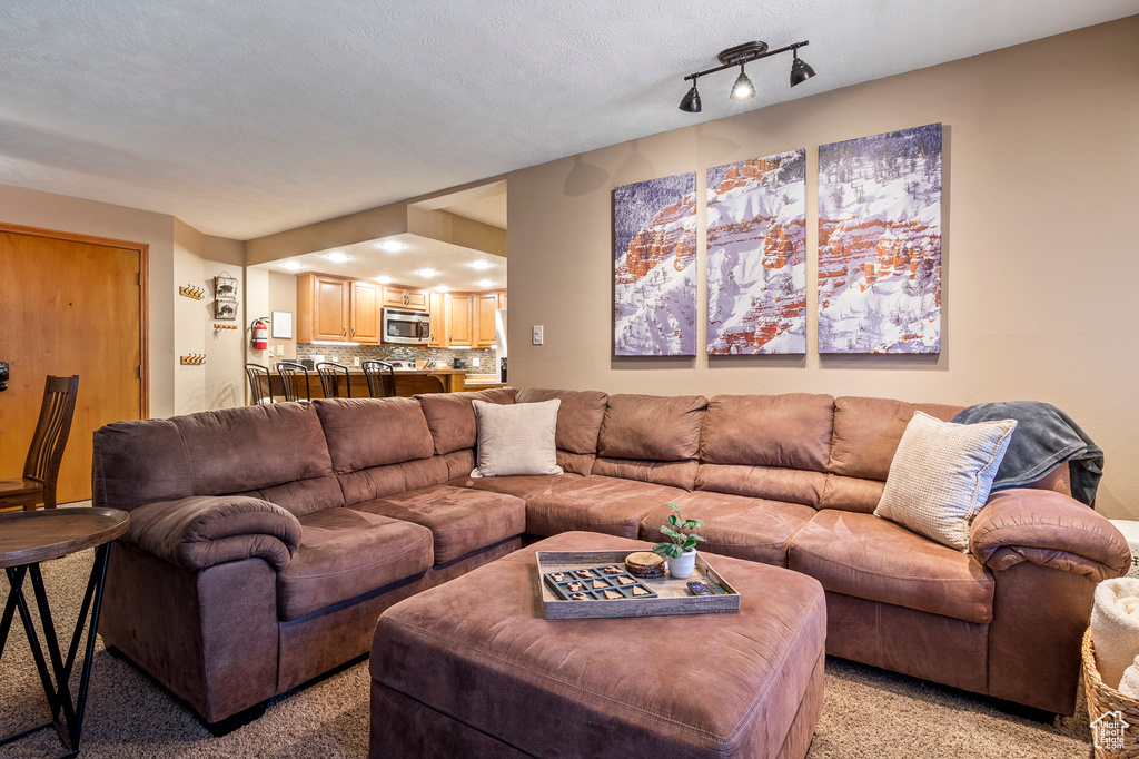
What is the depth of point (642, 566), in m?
1.589
